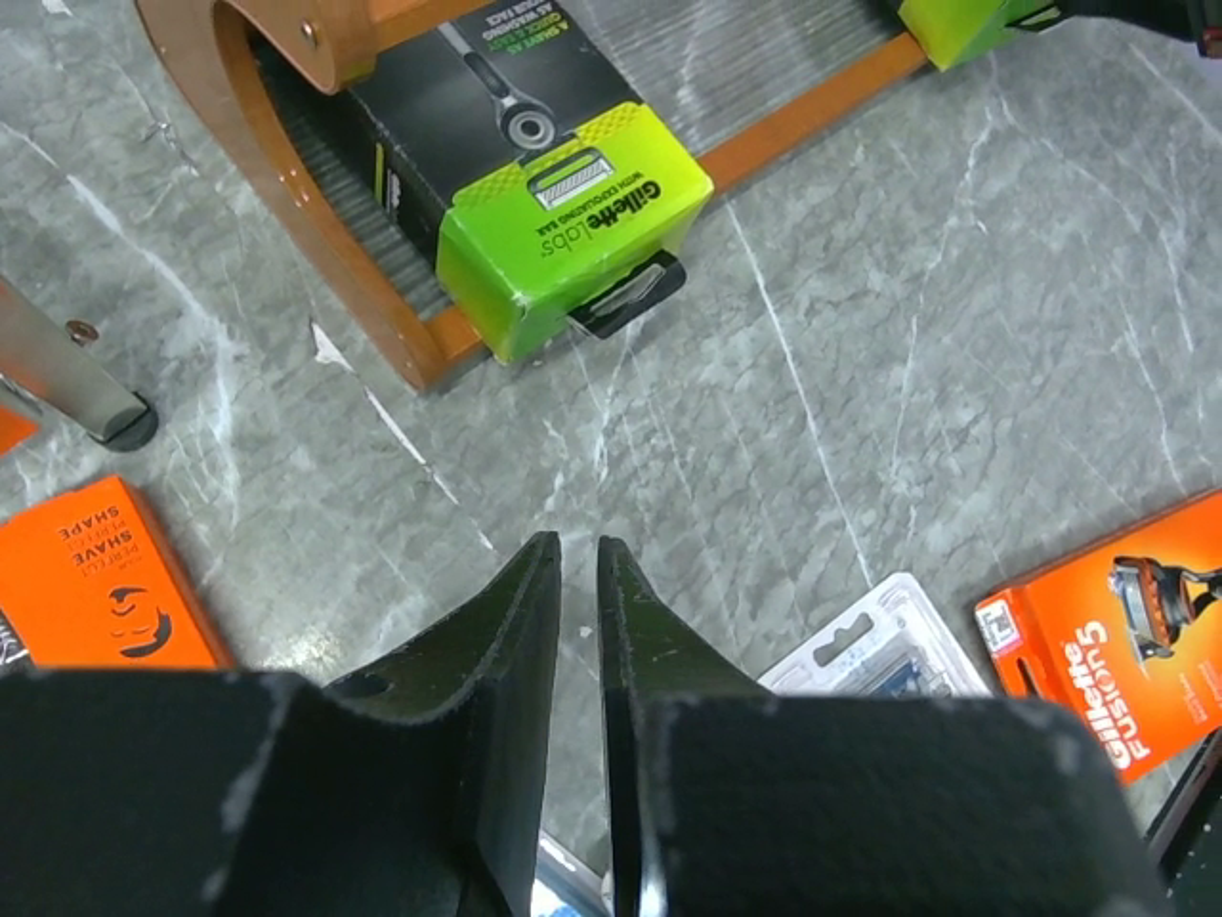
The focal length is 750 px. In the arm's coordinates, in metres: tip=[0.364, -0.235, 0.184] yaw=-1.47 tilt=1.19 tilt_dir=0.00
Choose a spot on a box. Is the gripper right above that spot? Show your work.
Box: at (1110, 631)
Spot straight below the gripper: (492, 623)
Offset right in the picture ≈ 0.295 m
Offset up in the picture ≈ 0.005 m
Picture right, in the arm's axes = (cos(yaw), sin(yaw)) = (cos(-1.47), sin(-1.47)) = (0.101, -0.995)
Picture up, in the arm's axes = (-sin(yaw), cos(yaw)) = (0.995, 0.101)
Move = offset right × picture right + offset up × picture up = 0.295 × (0.101, -0.995) + 0.005 × (0.995, 0.101) = (0.035, -0.293) m
Target = tip + move = (0.364, -0.235) + (0.035, -0.293) = (0.399, -0.528) m
Length of the move = √(0.035² + (-0.293)²) = 0.295 m
Lined up (within 0.02 m)? 0.295 ≥ 0.02, so no
